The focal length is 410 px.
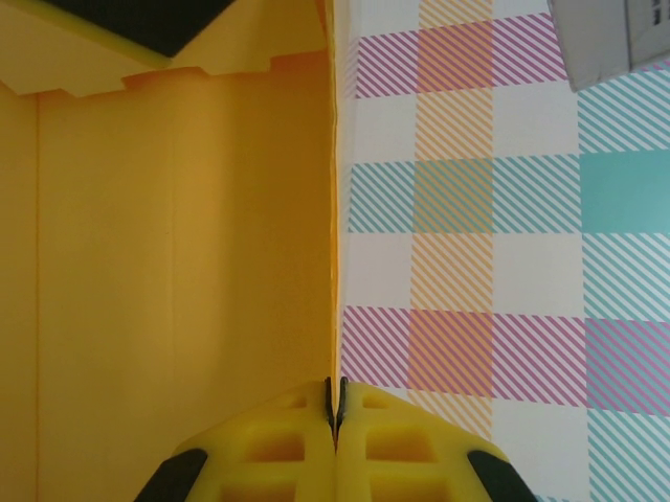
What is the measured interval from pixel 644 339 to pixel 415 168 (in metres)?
0.29

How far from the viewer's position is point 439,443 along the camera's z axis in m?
0.07

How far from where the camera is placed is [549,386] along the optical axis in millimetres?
415

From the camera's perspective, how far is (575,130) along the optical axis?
0.45 m

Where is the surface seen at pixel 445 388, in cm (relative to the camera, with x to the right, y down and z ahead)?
(12.4, 14.7, 44.2)

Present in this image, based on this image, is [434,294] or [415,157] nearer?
[434,294]

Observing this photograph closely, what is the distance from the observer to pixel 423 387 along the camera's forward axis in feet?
1.47

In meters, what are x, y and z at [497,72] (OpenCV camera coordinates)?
(0.197, -0.212, 0.480)

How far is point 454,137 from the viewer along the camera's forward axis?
1.581ft

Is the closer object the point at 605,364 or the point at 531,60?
the point at 605,364

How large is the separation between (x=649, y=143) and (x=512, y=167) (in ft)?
0.44

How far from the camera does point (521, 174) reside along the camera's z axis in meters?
0.45

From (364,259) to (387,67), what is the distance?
0.814ft

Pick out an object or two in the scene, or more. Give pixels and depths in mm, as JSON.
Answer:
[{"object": "plaid backdrop", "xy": [492, 209], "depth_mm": 457}]

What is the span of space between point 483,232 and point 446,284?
0.07 meters

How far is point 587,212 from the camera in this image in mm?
430

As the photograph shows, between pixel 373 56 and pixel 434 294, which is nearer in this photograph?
pixel 434 294

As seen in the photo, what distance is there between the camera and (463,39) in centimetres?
49.8
